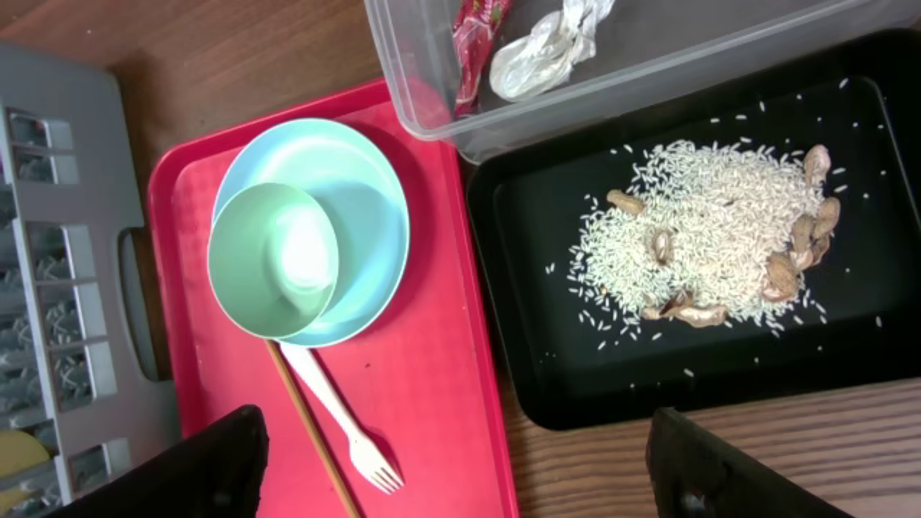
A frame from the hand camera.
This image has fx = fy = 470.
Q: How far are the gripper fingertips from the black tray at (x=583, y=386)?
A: 0.262 m.
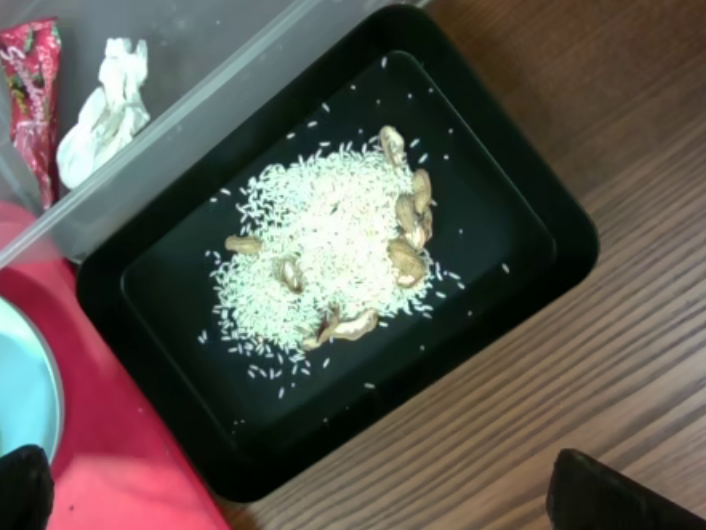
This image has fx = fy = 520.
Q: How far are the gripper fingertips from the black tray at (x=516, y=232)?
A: 0.264 m.
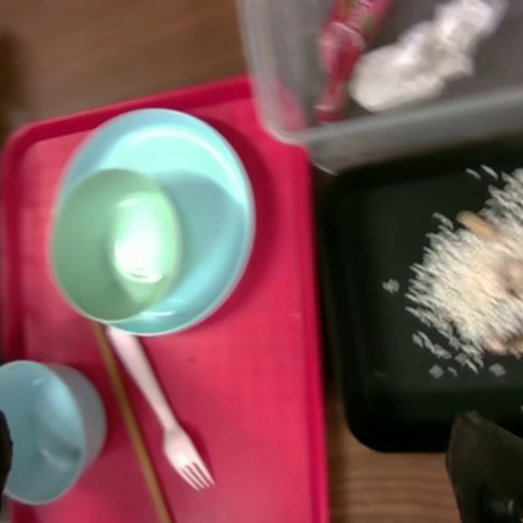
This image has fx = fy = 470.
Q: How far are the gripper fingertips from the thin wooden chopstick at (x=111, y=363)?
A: 0.337 m.
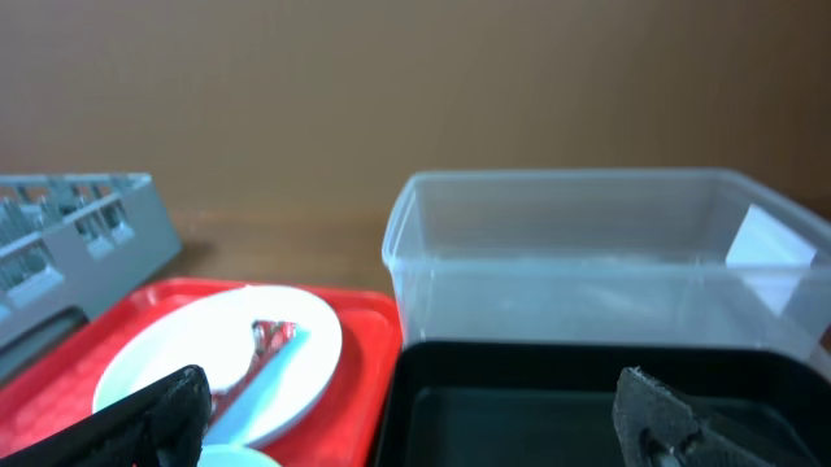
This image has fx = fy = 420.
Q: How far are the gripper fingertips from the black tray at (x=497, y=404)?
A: 0.233 m.
